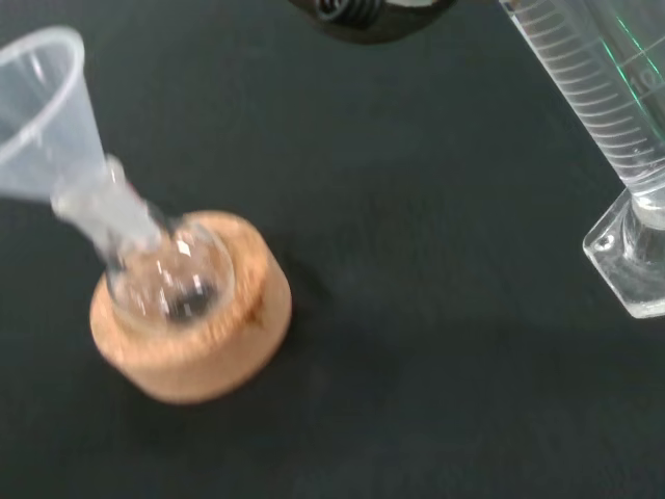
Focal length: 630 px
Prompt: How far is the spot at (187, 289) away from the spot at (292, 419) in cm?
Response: Roughly 6.5 cm.

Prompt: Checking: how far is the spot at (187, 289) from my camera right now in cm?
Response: Roughly 24.9 cm.

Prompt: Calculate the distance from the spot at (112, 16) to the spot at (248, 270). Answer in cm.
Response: Roughly 35.6 cm.

